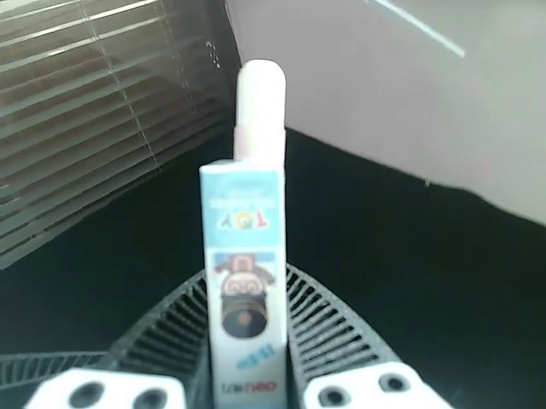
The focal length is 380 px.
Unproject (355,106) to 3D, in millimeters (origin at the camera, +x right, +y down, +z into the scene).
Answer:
(96, -130, 506)

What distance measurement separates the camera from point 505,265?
375 mm

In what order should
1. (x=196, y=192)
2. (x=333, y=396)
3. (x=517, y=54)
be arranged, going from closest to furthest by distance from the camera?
1. (x=333, y=396)
2. (x=517, y=54)
3. (x=196, y=192)

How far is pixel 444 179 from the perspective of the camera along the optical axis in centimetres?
46.6

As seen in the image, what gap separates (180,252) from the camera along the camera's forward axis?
0.468 m

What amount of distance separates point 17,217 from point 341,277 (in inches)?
17.62

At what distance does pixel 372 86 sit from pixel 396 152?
93 millimetres

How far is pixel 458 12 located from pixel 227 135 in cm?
40.6

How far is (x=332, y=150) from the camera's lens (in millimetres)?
564

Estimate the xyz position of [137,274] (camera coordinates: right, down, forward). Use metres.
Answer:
(-0.169, 0.082, 0.452)

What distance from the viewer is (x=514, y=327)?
331mm

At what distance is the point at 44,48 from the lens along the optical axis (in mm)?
466

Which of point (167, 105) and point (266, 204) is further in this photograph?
point (167, 105)

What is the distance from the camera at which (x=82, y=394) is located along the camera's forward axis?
73mm

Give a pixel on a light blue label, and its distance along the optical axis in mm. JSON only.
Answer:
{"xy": [245, 256], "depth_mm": 95}

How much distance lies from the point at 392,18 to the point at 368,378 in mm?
394

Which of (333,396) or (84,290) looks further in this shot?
(84,290)

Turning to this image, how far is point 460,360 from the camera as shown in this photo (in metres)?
0.320
